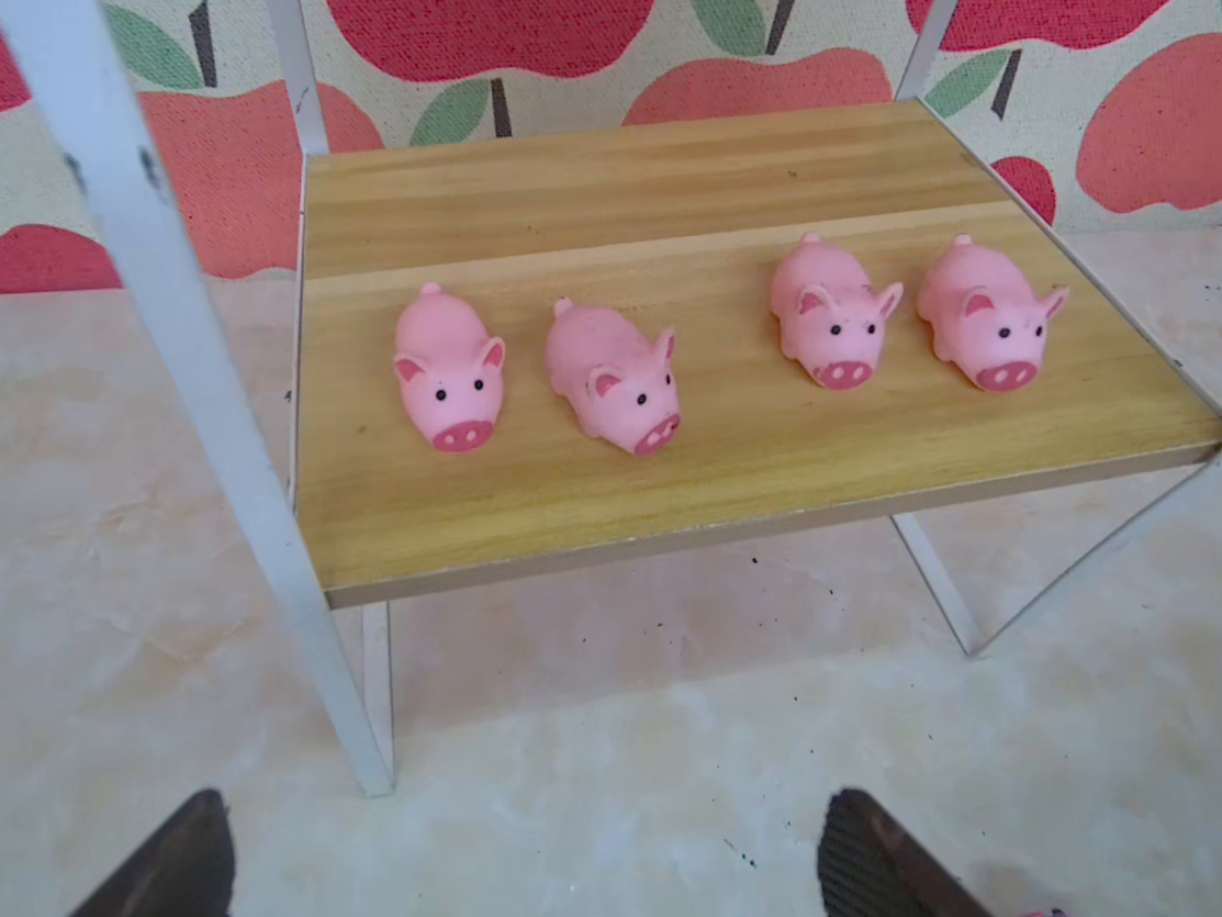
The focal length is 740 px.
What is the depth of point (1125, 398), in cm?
23.9
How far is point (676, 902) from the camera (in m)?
0.29
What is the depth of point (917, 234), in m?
0.29
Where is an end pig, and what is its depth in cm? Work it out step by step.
Position in the image: (448, 358)
Edge pixels: (444, 450), (452, 297)
Size in pixels = sqrt((452 - 444)^2 + (450 - 297)^2) = 153 px
Physical size: about 4.4 cm
Depth = focal length * physical size / size in pixels = 740 * 4.4 / 153 = 21.3 cm
